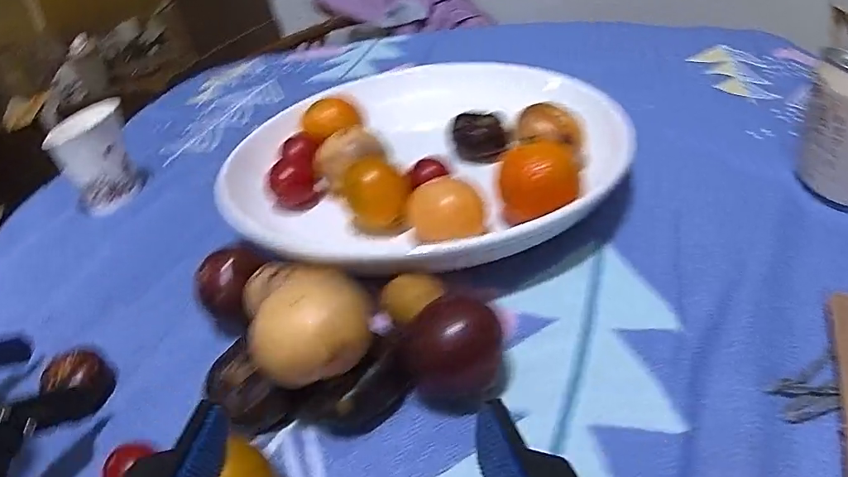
1. Pick the farther one: the dark brown fruit at (453, 341) or the plate at (412, 105).
The plate.
2. Would the dark brown fruit at (453, 341) make it through a 60 mm-wide passage?
Yes.
3. In this picture, how far from the camera is the paper cup at (85, 146)?
About 367 mm.
4. Can you estimate how far the plate at (412, 105) is from the dark brown fruit at (453, 341)?
About 265 mm.
